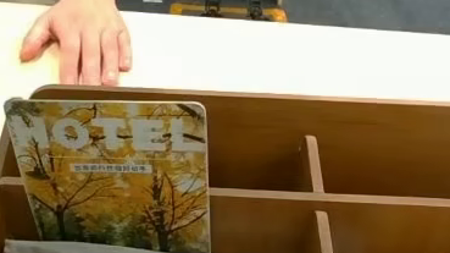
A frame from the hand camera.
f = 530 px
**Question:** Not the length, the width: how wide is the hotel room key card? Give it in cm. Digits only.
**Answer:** 4.9

